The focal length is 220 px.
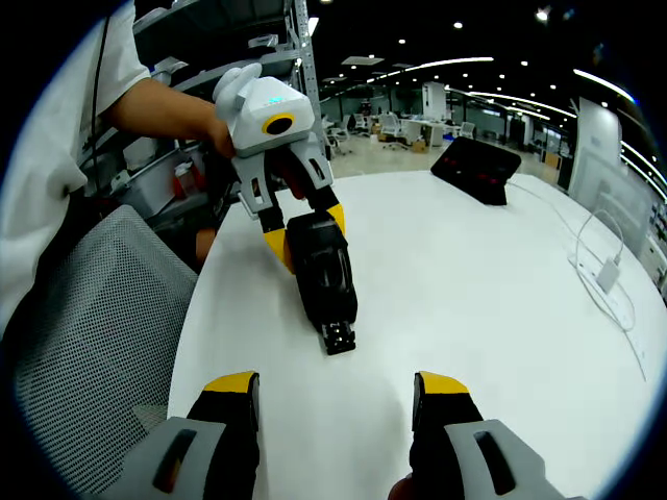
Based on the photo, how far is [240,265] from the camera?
0.282m

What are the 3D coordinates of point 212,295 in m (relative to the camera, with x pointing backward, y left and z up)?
(-0.237, 0.151, -0.038)

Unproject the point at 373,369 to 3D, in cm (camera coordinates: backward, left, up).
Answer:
(-15.5, -2.9, -8.1)

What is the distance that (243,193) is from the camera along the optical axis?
196mm

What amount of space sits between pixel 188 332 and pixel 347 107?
19.462 ft

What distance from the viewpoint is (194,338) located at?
184mm

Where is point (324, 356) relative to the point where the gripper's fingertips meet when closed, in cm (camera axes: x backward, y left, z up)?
(-4.2, 1.3, -1.3)

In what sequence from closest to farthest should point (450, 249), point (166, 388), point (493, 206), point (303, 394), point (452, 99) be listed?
1. point (303, 394)
2. point (166, 388)
3. point (450, 249)
4. point (493, 206)
5. point (452, 99)

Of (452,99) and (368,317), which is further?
(452,99)

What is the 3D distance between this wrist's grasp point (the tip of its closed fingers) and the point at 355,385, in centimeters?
3.7

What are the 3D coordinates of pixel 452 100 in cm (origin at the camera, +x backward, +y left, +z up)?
(-368.6, -282.9, 397.4)

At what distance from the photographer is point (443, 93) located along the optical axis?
3.552m

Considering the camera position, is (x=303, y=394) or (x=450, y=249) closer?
(x=303, y=394)

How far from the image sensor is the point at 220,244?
0.339 meters

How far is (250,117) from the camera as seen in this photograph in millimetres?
138

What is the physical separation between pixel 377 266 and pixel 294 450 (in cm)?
19.8

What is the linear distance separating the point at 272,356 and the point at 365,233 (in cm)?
19.5

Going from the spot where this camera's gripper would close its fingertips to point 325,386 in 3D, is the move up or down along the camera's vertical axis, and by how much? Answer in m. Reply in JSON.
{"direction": "down", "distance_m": 0.031}

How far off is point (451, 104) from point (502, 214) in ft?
18.639

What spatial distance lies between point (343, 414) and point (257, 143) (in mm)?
230

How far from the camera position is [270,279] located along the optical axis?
9.84 inches

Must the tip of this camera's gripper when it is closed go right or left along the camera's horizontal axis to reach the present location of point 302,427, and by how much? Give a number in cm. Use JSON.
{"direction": "left", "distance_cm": 2.8}

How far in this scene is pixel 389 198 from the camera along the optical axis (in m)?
0.378

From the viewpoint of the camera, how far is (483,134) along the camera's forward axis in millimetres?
3860

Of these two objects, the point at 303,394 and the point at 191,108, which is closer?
the point at 303,394

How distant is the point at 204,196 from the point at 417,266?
1058 mm

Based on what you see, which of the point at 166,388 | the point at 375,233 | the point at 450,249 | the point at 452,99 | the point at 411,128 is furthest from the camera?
the point at 452,99
